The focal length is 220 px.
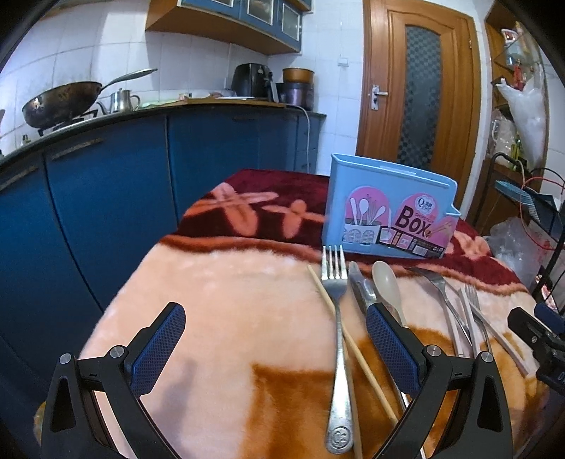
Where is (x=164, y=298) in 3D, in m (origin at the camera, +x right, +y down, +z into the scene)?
(-0.104, 0.051, 0.176)

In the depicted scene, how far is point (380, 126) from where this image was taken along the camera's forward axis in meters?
1.171

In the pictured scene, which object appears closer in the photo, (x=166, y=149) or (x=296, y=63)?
(x=166, y=149)

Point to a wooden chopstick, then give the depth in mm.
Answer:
(349, 342), 148 mm

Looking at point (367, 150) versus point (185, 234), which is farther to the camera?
point (367, 150)

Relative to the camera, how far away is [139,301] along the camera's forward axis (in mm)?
168

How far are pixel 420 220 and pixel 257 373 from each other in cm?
23.6

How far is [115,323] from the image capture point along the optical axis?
142 millimetres

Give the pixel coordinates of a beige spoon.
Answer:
(386, 286)

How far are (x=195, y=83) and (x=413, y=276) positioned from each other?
4.539 ft

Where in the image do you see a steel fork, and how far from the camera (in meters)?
(337,318), 0.165 meters

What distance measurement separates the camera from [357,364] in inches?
5.23

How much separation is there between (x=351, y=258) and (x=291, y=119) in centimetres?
110.3

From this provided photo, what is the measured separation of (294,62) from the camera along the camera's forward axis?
4.179 ft

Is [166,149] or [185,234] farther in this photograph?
[166,149]

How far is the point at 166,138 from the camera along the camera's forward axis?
1.787 feet

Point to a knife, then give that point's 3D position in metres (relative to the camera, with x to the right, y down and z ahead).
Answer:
(362, 289), at (0.078, 0.044, 0.189)

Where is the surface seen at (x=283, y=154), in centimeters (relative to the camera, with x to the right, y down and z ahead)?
(2.8, -48.7, 114.4)

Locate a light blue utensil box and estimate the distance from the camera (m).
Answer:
(388, 215), 0.222 m

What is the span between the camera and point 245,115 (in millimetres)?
785

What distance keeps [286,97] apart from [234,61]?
47.0 cm

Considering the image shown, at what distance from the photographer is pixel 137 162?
49.1 cm
